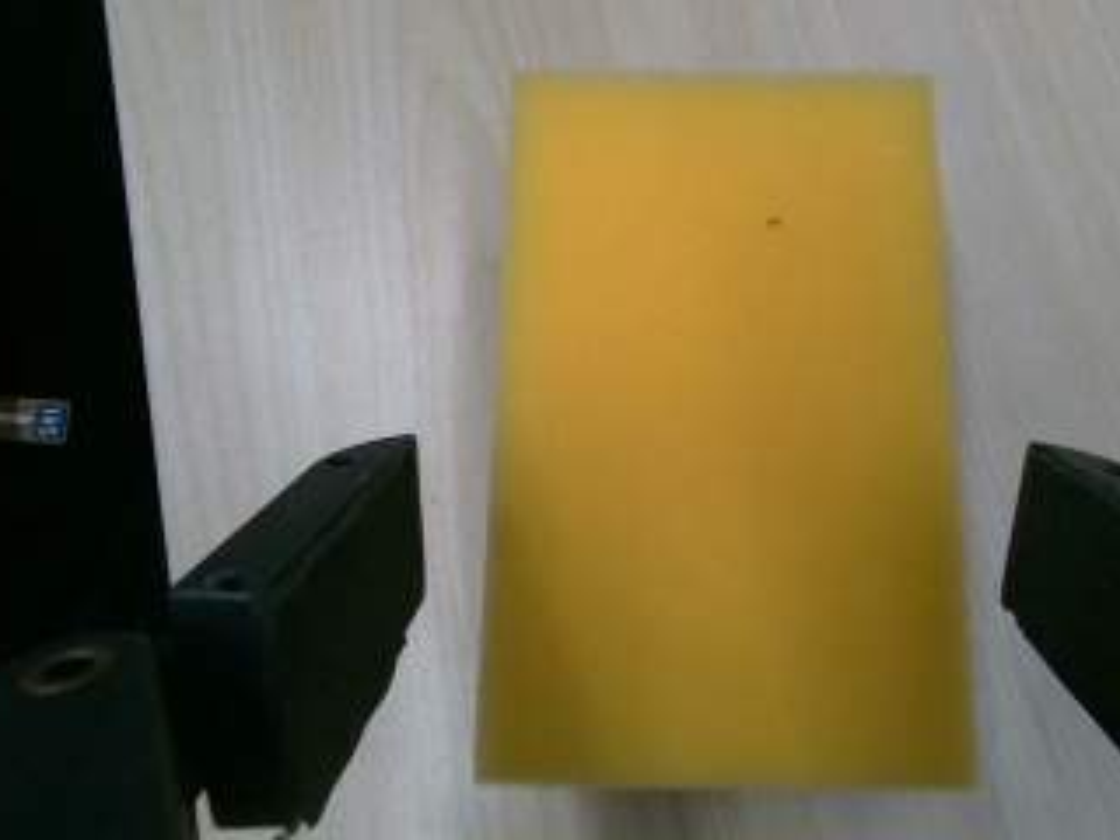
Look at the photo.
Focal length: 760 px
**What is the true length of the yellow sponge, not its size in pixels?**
4.2 inches

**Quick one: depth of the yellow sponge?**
4.2 inches

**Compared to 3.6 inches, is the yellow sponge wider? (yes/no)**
No

